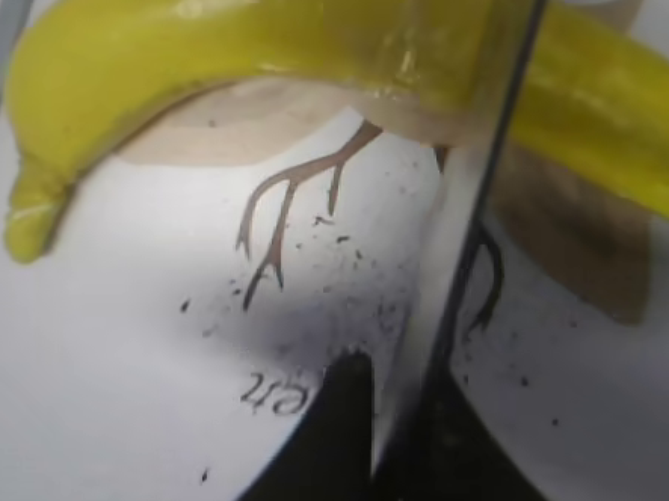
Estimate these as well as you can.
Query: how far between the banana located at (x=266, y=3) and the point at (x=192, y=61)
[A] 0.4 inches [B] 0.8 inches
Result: [B] 0.8 inches
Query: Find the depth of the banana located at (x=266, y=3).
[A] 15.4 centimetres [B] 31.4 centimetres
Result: [A] 15.4 centimetres
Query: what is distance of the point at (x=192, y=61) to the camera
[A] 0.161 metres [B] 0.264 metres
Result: [A] 0.161 metres
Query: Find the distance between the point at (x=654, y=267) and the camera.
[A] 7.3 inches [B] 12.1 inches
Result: [A] 7.3 inches
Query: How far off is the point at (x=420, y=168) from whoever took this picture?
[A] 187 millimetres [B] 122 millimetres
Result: [A] 187 millimetres
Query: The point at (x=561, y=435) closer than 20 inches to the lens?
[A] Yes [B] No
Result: [A] Yes
